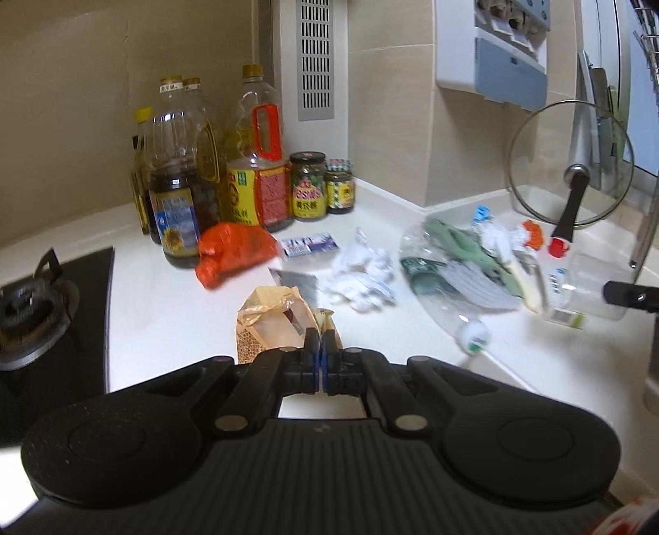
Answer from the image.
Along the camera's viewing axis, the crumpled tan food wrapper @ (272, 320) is 158 millimetres out.
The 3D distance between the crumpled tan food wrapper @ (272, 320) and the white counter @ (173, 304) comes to 277 millimetres.
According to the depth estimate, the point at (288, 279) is 379 millimetres from the camera.
